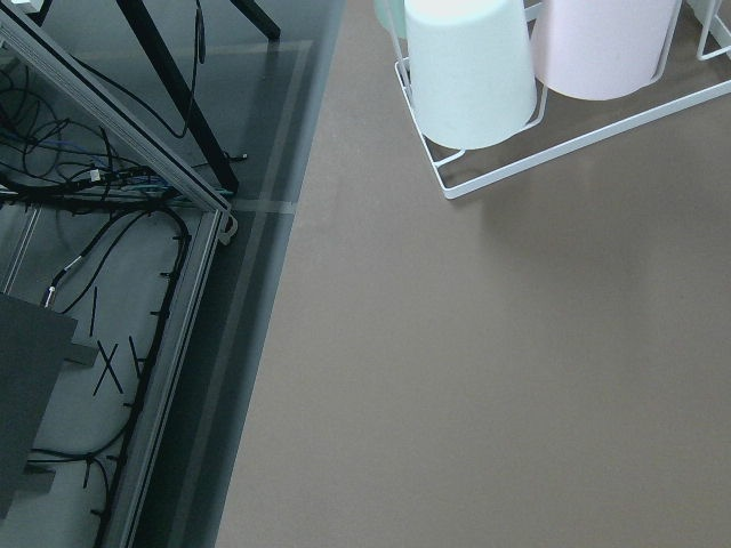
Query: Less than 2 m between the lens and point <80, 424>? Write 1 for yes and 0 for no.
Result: 1
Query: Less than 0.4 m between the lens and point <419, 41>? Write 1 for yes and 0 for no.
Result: 1
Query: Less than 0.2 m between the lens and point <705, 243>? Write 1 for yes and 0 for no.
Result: 0
